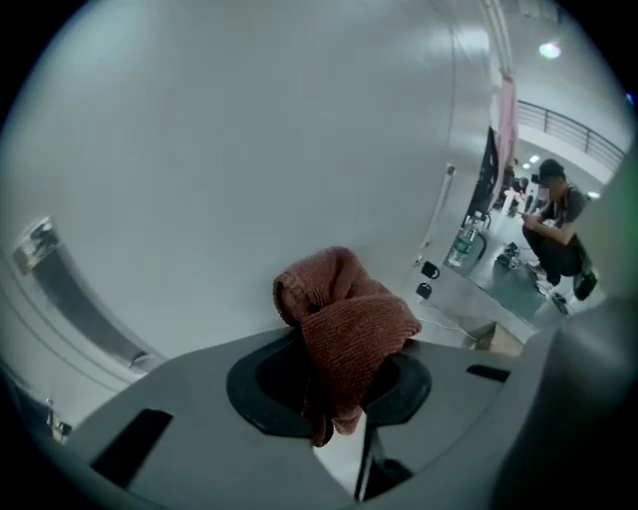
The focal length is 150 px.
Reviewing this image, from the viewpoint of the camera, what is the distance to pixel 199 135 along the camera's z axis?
0.04m

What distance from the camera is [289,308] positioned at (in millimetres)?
95

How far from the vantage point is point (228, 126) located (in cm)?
4.0

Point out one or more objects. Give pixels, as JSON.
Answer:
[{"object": "latch handle", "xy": [40, 244]}, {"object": "person", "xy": [558, 224]}]
